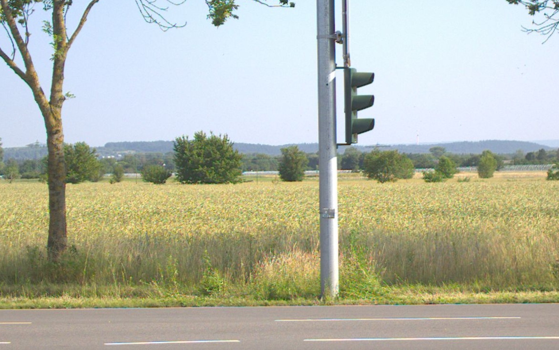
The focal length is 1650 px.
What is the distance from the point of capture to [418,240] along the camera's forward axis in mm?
37415

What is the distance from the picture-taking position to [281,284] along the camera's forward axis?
27055 millimetres

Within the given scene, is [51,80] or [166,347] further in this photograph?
[51,80]

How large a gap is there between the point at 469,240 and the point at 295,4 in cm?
761

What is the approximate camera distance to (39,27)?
109ft

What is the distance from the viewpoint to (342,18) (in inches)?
985

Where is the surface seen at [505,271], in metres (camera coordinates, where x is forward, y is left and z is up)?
(33.34, -4.56, -1.94)

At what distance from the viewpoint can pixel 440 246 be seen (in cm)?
3731

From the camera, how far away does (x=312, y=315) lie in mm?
21146

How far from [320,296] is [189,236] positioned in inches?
553

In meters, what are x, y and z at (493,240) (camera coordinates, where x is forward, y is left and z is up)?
(35.27, -4.57, -1.38)

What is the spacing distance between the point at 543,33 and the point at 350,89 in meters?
10.3

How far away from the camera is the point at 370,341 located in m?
16.9

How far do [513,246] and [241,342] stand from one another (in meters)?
20.8

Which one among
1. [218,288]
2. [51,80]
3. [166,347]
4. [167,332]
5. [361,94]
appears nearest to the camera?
[166,347]

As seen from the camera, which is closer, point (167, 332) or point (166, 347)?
point (166, 347)

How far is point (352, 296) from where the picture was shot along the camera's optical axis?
2490cm

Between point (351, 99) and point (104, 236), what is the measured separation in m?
17.1

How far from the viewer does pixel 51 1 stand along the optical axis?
34.2 m

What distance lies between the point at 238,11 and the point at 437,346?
64.2 ft

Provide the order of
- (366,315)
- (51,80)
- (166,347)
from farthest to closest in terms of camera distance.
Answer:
(51,80) → (366,315) → (166,347)

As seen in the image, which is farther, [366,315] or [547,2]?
[547,2]

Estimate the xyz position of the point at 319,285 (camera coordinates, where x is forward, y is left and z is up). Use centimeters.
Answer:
(2572, -62, -172)
